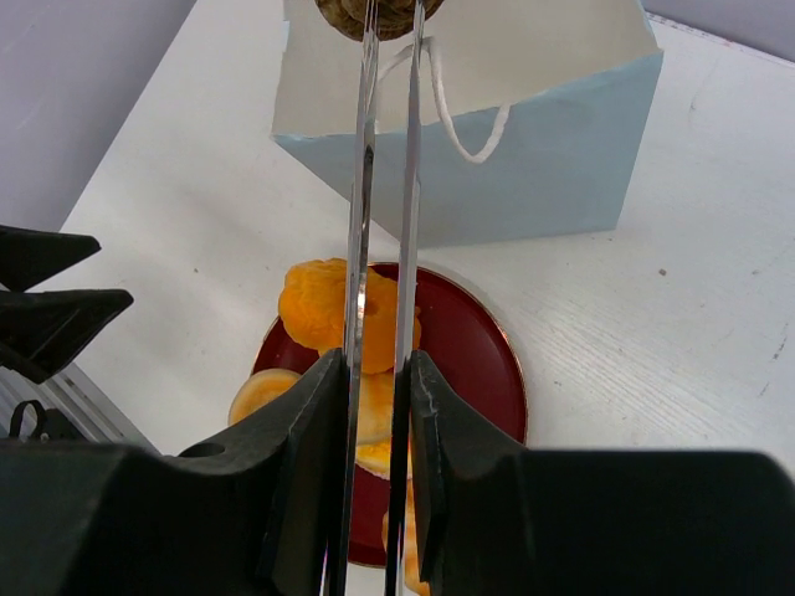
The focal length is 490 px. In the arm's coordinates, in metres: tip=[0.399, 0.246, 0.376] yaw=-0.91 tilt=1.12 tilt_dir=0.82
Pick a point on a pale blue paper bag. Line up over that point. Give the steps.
Pale blue paper bag: pixel (575, 65)
Spot straight below the gripper: (504, 391)
Gap right in the image ~ 0.070 m
Gap up in the image ~ 0.151 m
Image right, in the arm's axes = (cos(yaw), sin(yaw)) = (cos(-0.91), sin(-0.91)) = (0.614, -0.790)
Image up, in the arm's axes = (-sin(yaw), cos(yaw)) = (0.790, 0.614)
Move = gap right * image right + gap up * image up = 0.070 * (0.614, -0.790) + 0.151 * (0.790, 0.614) = (0.162, 0.037) m
New position = tip + move = (0.399, 0.246) + (0.162, 0.037) = (0.561, 0.283) m
Length of the move = sqrt(0.162**2 + 0.037**2) = 0.166 m
Already lined up (within 0.02 m)? 0.166 >= 0.02, so no
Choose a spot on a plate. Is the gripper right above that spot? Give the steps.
Plate: pixel (465, 340)
Spot straight below the gripper: (504, 391)
Gap right in the image ~ -0.037 m
Gap up in the image ~ 0.050 m
Image right, in the arm's axes = (cos(yaw), sin(yaw)) = (cos(-0.91), sin(-0.91)) = (0.614, -0.790)
Image up, in the arm's axes = (-sin(yaw), cos(yaw)) = (0.790, 0.614)
Move = gap right * image right + gap up * image up = -0.037 * (0.614, -0.790) + 0.050 * (0.790, 0.614) = (0.017, 0.060) m
New position = tip + move = (0.399, 0.246) + (0.017, 0.060) = (0.416, 0.306) m
Length of the move = sqrt(0.017**2 + 0.060**2) = 0.062 m
Lined up (within 0.02 m)? 0.062 >= 0.02, so no
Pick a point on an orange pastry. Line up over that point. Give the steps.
Orange pastry: pixel (313, 294)
Spot straight below the gripper: (504, 391)
Gap right in the image ~ -0.149 m
Gap up in the image ~ 0.080 m
Image right, in the arm's axes = (cos(yaw), sin(yaw)) = (cos(-0.91), sin(-0.91)) = (0.614, -0.790)
Image up, in the arm's axes = (-sin(yaw), cos(yaw)) = (0.790, 0.614)
Move = gap right * image right + gap up * image up = -0.149 * (0.614, -0.790) + 0.080 * (0.790, 0.614) = (-0.028, 0.167) m
New position = tip + move = (0.399, 0.246) + (-0.028, 0.167) = (0.371, 0.413) m
Length of the move = sqrt((-0.028)**2 + 0.167**2) = 0.169 m
Already lined up (within 0.02 m)? 0.169 >= 0.02, so no
